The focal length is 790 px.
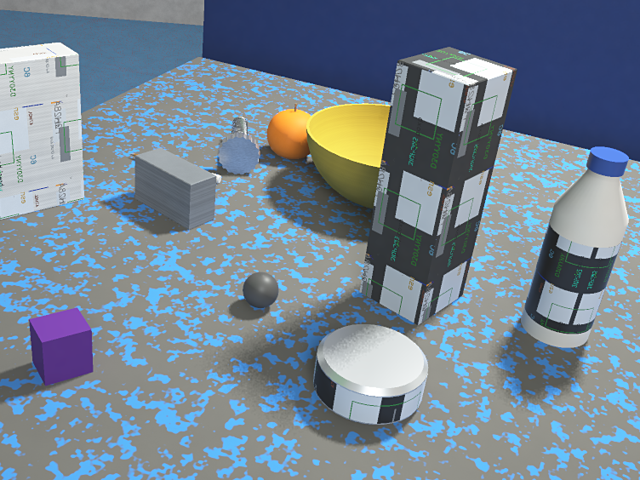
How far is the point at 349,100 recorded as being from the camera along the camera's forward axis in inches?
46.67

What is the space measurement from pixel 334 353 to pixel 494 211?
0.389 meters

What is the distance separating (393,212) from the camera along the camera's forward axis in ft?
2.217

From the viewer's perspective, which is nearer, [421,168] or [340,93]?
[421,168]

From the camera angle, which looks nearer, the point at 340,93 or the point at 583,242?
the point at 583,242

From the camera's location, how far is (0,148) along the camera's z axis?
740 mm

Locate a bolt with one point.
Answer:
(238, 149)

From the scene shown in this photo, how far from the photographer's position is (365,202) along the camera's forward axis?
850 millimetres

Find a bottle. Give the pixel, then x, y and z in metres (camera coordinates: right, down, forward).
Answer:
(578,253), at (0.212, 0.011, 0.650)

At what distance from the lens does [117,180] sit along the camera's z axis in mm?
874

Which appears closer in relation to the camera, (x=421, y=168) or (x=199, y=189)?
(x=421, y=168)

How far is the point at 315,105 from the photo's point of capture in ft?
3.764

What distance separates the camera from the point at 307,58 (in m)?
1.252

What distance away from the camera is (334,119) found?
94.4 centimetres

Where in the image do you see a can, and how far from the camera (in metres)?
[370, 374], 0.578 metres

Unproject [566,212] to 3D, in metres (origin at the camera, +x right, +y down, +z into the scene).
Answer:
(0.201, -0.023, 0.648)

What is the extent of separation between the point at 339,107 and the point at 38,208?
36.3 cm

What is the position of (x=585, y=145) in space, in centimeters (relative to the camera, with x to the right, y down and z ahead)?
(38.6, -13.8, 115.0)

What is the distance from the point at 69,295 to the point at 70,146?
0.598 feet

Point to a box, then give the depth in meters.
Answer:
(28, 127), 0.749 meters

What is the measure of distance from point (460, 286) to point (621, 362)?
153 millimetres
